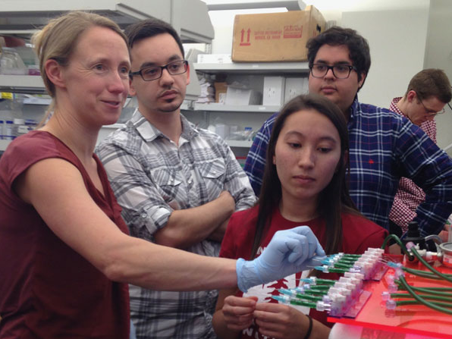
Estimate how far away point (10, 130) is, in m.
2.53
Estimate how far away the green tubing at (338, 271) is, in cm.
75.9
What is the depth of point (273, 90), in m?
4.34
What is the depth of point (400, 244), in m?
0.86
